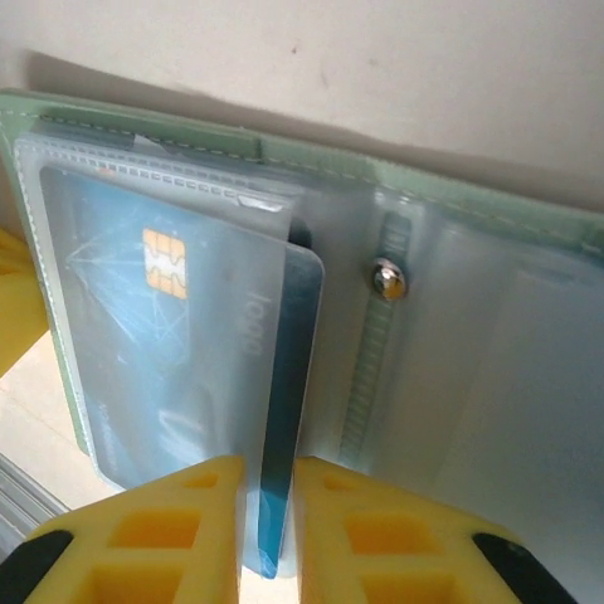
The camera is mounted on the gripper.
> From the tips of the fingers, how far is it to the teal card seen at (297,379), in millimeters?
26 millimeters
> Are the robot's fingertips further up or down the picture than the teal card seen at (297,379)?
down
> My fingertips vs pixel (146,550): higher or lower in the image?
higher
